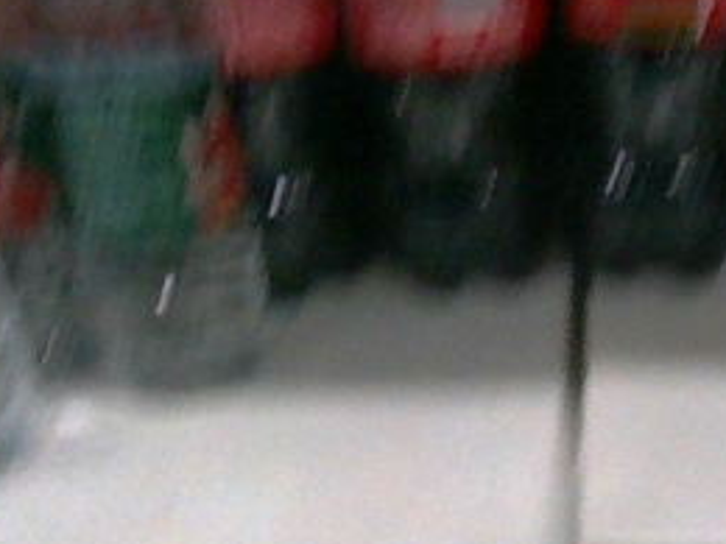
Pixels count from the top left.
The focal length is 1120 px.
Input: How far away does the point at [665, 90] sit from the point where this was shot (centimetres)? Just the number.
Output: 40.3
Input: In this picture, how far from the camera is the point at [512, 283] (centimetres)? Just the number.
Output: 45.2
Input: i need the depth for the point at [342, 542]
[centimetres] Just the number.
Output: 31.8
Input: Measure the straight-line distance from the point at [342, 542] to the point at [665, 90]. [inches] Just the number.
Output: 8.0
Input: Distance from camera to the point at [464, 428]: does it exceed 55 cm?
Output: No.
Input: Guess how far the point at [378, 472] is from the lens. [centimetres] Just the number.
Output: 34.2
